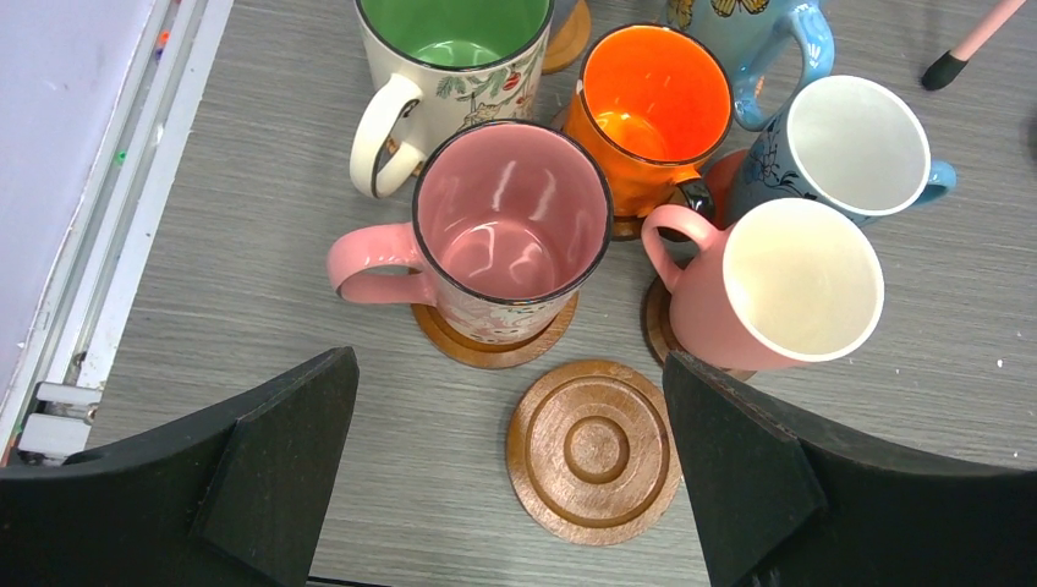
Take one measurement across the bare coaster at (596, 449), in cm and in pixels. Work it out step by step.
True size ≈ 10.9 cm
Edges: (568, 363), (613, 544)
Size in pixels = √((613 - 568)² + (544 - 363)²) = 187 px
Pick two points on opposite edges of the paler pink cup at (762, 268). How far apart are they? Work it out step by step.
True size ≈ 8.0 cm
Edges: (759, 206), (769, 368)
Size in pixels = √((769 - 759)² + (368 - 206)²) = 162 px
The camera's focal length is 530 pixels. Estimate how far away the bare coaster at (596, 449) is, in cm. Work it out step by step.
Distance = focal length · true size / size in pixels = 530 · 10.9 / 187 = 30.9 cm
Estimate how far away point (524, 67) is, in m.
0.268
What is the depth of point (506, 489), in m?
0.319
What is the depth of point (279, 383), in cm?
11.4
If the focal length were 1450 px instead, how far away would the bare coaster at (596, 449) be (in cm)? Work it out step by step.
Distance = focal length · true size / size in pixels = 1450 · 10.9 / 187 = 84.5 cm
